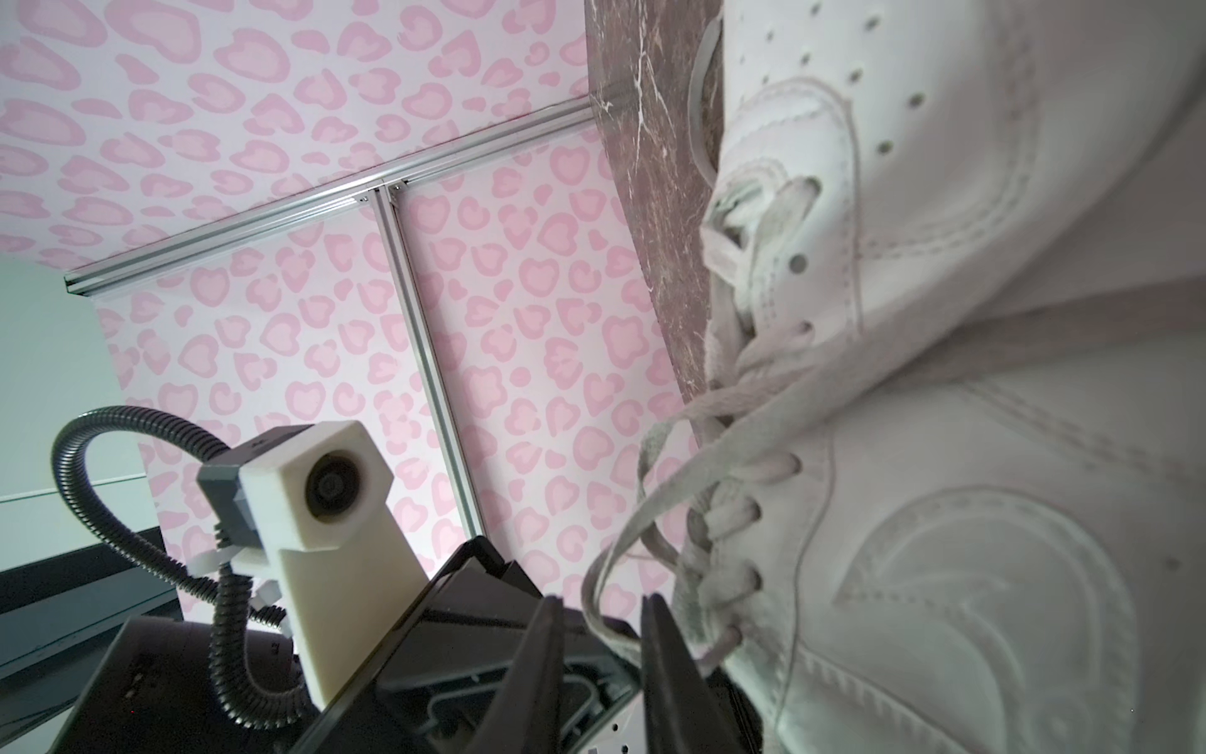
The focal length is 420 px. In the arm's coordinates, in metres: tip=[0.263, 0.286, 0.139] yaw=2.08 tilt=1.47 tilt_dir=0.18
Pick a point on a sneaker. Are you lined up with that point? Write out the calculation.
Sneaker: at (927, 563)
Going straight down, the gripper lands at: (737, 573)
Offset right in the picture ≈ -0.005 m (measured parallel to the ground, though from here the point appears right of the landing spot)
Offset up in the picture ≈ 0.019 m
Picture right, in the arm's axes = (cos(yaw), sin(yaw)) = (cos(2.08), sin(2.08)) = (-0.487, 0.873)
Picture up, in the arm's axes = (-sin(yaw), cos(yaw)) = (-0.873, -0.487)
Move = offset right × picture right + offset up × picture up = -0.005 × (-0.487, 0.873) + 0.019 × (-0.873, -0.487) = (-0.014, -0.014) m
Target = tip + move = (0.263, 0.286) + (-0.014, -0.014) = (0.249, 0.272) m
Distance to move = √((-0.014)² + (-0.014)²) = 0.01980 m
Lined up (within 0.02 m)? 0.01980 < 0.02, so yes
